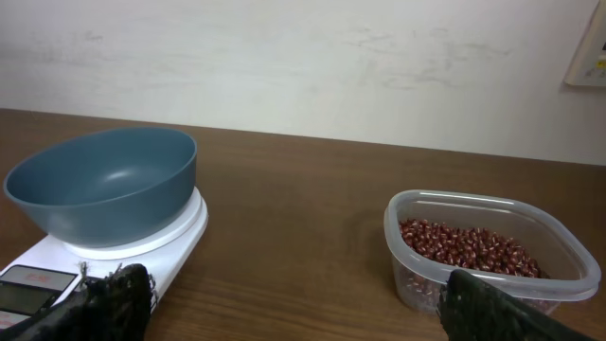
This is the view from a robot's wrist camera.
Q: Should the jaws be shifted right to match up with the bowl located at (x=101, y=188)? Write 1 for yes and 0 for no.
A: 0
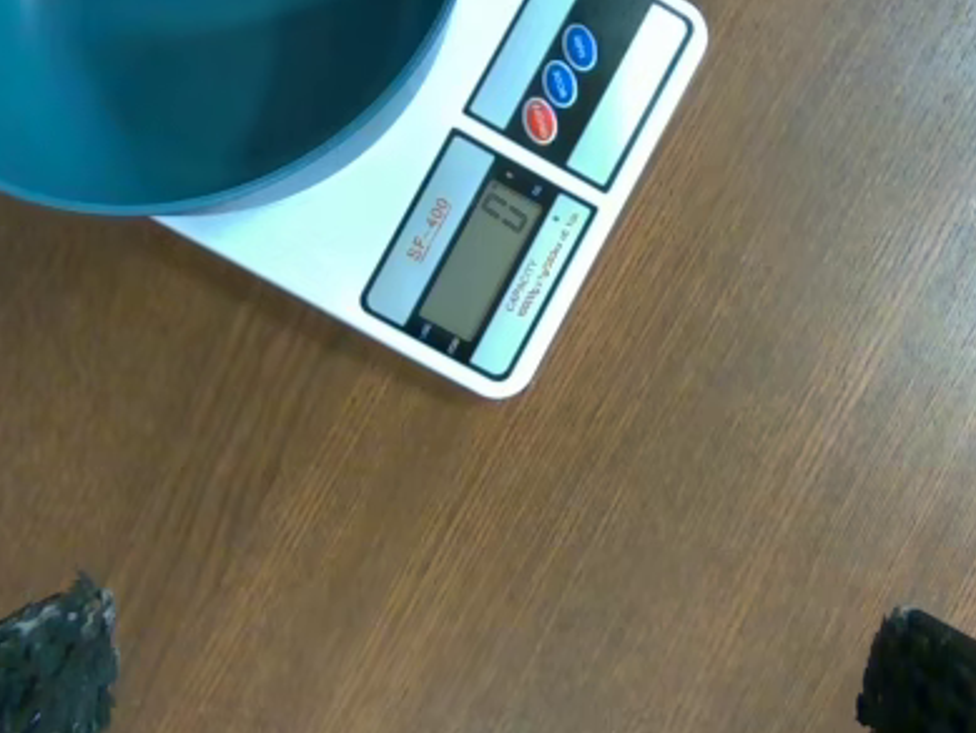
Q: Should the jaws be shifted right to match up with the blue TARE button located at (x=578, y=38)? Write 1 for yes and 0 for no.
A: 1
